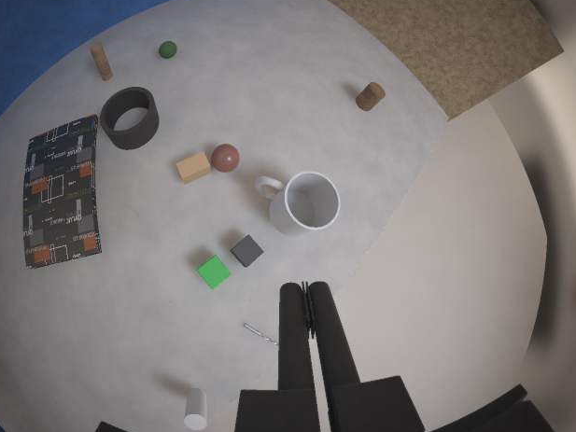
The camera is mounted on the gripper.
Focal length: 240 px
Find the real distance, not the image one, between point 150,133 and the block near 246,251. Answer in centimetres. Roughly is fine. Say it as you would aloud. -> twenty-four centimetres
Work out how far the ball near 225,158 is from the camera's viewpoint. Answer in centimetres. Roughly is fine. Say it as you would aloud. -> thirty-one centimetres
Can you tell how far the cylinder near 196,410 is from the camera (centimetres)? Roughly is fine. Say it as you would aloud. -> twenty-one centimetres
